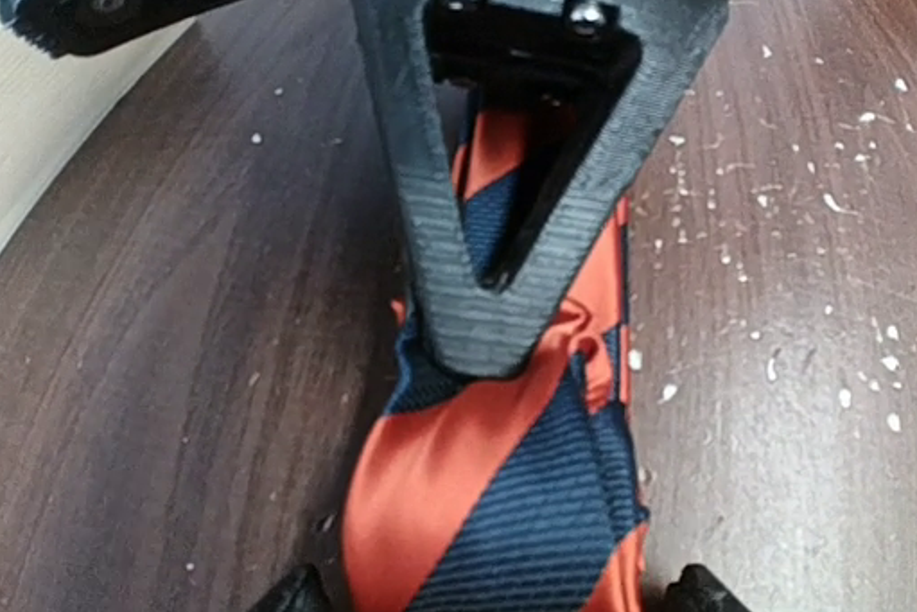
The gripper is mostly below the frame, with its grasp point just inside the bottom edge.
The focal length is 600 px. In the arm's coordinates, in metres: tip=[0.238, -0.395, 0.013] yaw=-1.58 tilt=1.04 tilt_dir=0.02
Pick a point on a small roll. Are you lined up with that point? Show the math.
Small roll: pixel (496, 503)
Spot straight below the gripper: (499, 601)
Gap right in the image ≈ 0.001 m
Gap up in the image ≈ 0.010 m
Image right, in the arm's axes = (cos(yaw), sin(yaw)) = (cos(-1.58), sin(-1.58)) = (-0.009, -1.000)
Image up, in the arm's axes = (-sin(yaw), cos(yaw)) = (1.000, -0.009)
Move = gap right × image right + gap up × image up = 0.001 × (-0.009, -1.000) + 0.010 × (1.000, -0.009) = (0.010, -0.001) m
Goal = tip + move = (0.238, -0.395) + (0.010, -0.001) = (0.248, -0.396) m
Length of the move = √(0.010² + (-0.001)²) = 0.010 m
Lined up (within 0.02 m)? 0.010 < 0.02, so yes
